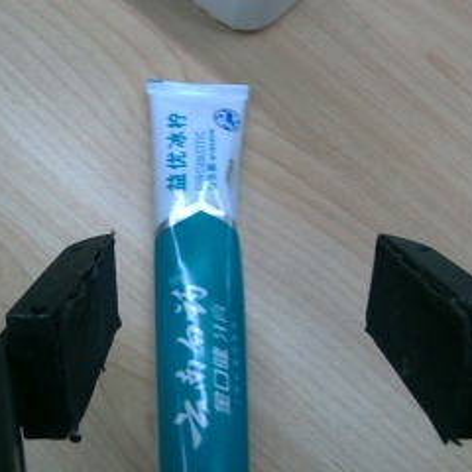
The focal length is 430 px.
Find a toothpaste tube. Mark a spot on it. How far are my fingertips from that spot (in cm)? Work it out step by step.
Where the fingertips would meet: pixel (241, 268), depth ≈ 11.2 cm
Toothpaste tube: pixel (197, 111), depth ≈ 18.4 cm
Forward = object depth − fingertip depth = 18.4 − 11.2 = 7.2 cm
Right of the fingertips ≈ -1.3 cm
Down from the fingertips ≈ -6.3 cm
Straight-line distance = √(forward² + right² + down²) = √(7.2² + (-1.3)² + (-6.3)²) = 9.7 cm
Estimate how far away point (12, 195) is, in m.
0.18
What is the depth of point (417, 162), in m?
0.20
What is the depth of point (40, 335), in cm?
6.7
